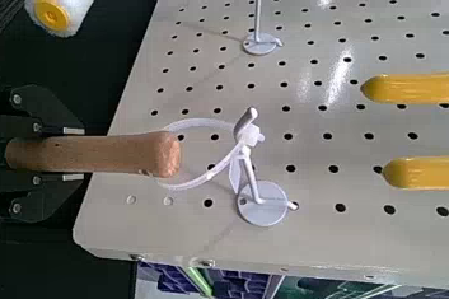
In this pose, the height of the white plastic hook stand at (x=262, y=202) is 98 millimeters.
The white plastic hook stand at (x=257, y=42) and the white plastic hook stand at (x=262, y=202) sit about 176 millimeters from each other.
